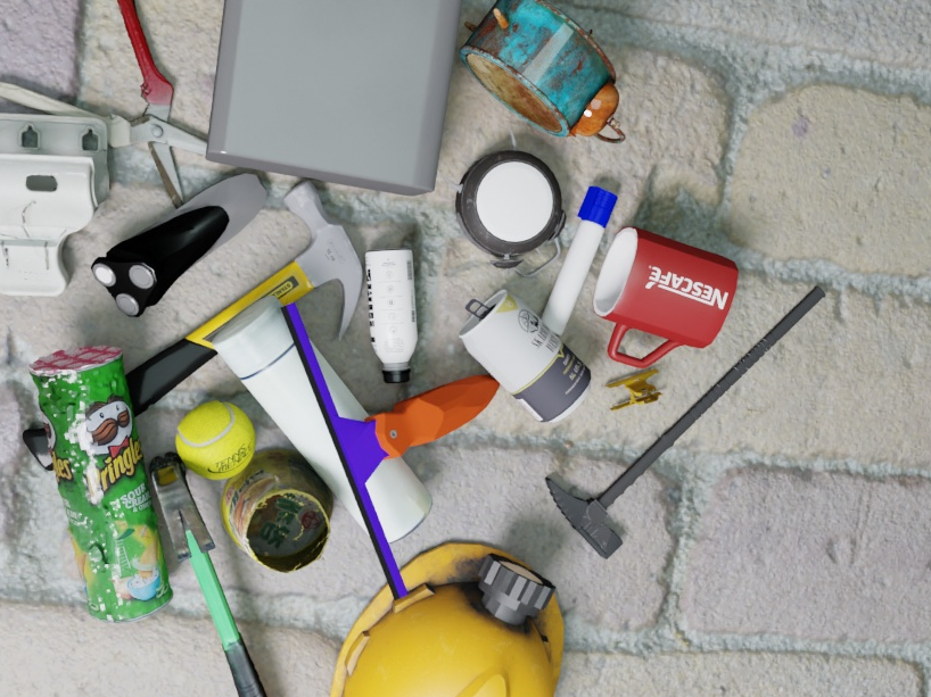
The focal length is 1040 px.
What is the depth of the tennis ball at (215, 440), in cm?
87.9
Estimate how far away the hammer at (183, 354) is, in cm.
88.7
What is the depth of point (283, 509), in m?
0.823
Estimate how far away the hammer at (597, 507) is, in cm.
97.7
